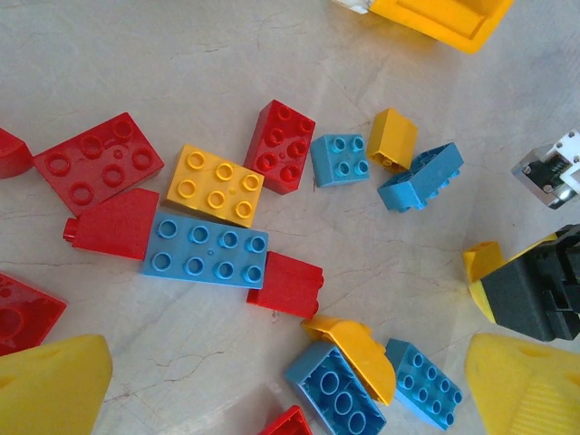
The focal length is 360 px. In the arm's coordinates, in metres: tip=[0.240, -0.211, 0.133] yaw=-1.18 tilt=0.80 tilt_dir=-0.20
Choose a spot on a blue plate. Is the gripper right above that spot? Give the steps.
Blue plate: pixel (207, 250)
Spot straight below the gripper: (181, 319)
Offset right in the picture ≈ 0.007 m
Offset up in the picture ≈ 0.035 m
Picture right, in the arm's axes = (cos(yaw), sin(yaw)) = (cos(-1.18), sin(-1.18)) = (0.381, -0.925)
Picture up, in the arm's axes = (-sin(yaw), cos(yaw)) = (0.925, 0.381)
Move = offset right · picture right + offset up · picture up = 0.007 · (0.381, -0.925) + 0.035 · (0.925, 0.381) = (0.035, 0.007) m
New position = tip + move = (0.240, -0.211) + (0.035, 0.007) = (0.275, -0.204) m
Distance to move = √(0.035² + 0.007²) = 0.036 m
Lined up (within 0.02 m)? 0.036 ≥ 0.02, so no
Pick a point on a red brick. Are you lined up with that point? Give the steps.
Red brick: pixel (286, 285)
Spot straight below the gripper: (181, 319)
Offset right in the picture ≈ 0.055 m
Offset up in the picture ≈ 0.017 m
Picture right, in the arm's axes = (cos(yaw), sin(yaw)) = (cos(-1.18), sin(-1.18)) = (0.381, -0.925)
Picture up, in the arm's axes = (-sin(yaw), cos(yaw)) = (0.925, 0.381)
Move = offset right · picture right + offset up · picture up = 0.055 · (0.381, -0.925) + 0.017 · (0.925, 0.381) = (0.037, -0.044) m
New position = tip + move = (0.240, -0.211) + (0.037, -0.044) = (0.277, -0.255) m
Distance to move = √(0.037² + (-0.044)²) = 0.057 m
Lined up (within 0.02 m)? 0.057 ≥ 0.02, so no
